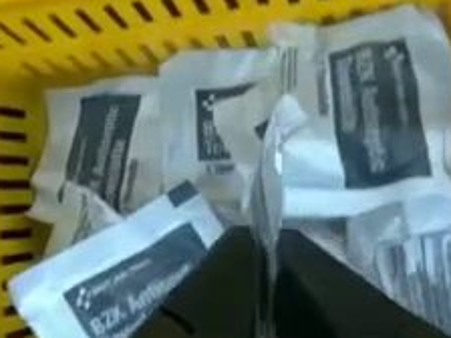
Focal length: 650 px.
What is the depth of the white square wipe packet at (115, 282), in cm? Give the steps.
Actual size ~ 4.8 cm
Edges: (36, 334), (215, 217)
Size in the image = sqrt((215 - 36)**2 + (334 - 217)**2) = 214 px
Depth = focal length * actual size / size in the image = 650 * 4.8 / 214 = 14.6 cm
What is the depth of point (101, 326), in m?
0.148
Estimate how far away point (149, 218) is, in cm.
15.7
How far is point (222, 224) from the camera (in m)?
0.154
